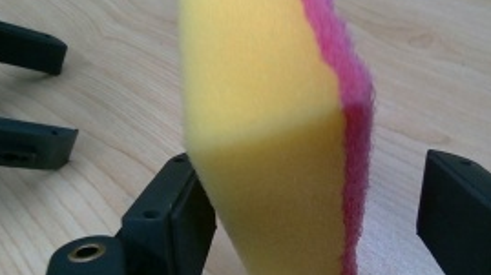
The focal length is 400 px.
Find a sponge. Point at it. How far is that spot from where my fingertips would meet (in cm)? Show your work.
Where the fingertips would meet: pixel (317, 188), depth ~ 11.2 cm
Sponge: pixel (274, 71), depth ~ 6.2 cm
Ahead = object depth - fingertip depth = 6.2 - 11.2 = -5.0 cm
Right of the fingertips ~ -1.1 cm
Down from the fingertips ~ -2.1 cm
Total distance = sqrt(ahead**2 + right**2 + down**2) = sqrt((-5.0)**2 + (-1.1)**2 + (-2.1)**2) = 5.5 cm
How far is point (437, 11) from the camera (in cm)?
24.0
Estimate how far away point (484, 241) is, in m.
0.08
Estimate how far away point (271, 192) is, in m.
0.07
